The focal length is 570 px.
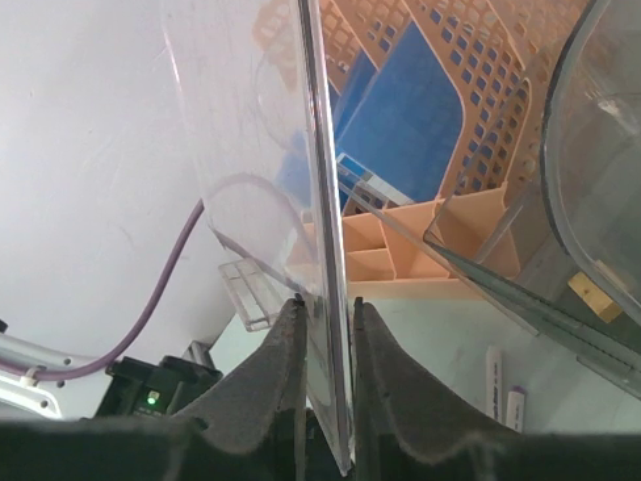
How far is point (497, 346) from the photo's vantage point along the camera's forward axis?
510 millimetres

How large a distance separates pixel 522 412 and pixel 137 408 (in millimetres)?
302

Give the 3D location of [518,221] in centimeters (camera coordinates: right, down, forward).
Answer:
(17.2, -1.7, 48.6)

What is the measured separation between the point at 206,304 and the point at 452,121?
62.8cm

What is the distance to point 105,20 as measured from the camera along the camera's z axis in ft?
2.870

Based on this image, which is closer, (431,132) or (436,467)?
(436,467)

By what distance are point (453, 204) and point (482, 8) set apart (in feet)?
0.760

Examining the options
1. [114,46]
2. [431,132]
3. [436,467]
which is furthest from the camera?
[114,46]

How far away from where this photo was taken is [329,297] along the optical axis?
0.130 m

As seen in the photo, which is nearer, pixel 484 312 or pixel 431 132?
pixel 484 312

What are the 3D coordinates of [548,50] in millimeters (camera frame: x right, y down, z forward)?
(220, -183, 536)

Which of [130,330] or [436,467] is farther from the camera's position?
[130,330]

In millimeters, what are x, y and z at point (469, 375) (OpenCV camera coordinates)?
(138, 124, 517)

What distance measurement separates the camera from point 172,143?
37.86 inches

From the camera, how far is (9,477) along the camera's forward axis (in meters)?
0.032

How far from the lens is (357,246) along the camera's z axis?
2.181 ft

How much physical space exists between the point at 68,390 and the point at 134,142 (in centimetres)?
56.9

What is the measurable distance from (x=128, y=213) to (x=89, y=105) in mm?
184

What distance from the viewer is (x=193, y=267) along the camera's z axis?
103.5 cm

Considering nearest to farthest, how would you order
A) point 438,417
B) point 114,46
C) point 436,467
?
point 436,467 < point 438,417 < point 114,46

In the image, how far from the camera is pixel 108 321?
1012mm

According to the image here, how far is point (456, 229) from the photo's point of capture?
0.550 m

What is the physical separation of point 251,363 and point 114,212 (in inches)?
36.55
